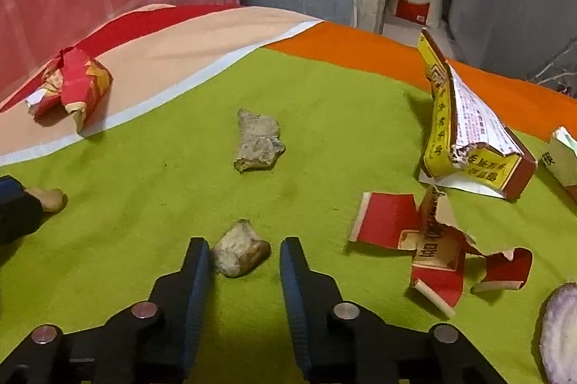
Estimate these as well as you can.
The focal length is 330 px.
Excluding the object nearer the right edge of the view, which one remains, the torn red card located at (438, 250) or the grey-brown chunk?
the grey-brown chunk
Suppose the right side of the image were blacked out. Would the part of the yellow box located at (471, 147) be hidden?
yes
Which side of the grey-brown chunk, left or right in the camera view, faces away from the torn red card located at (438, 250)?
left
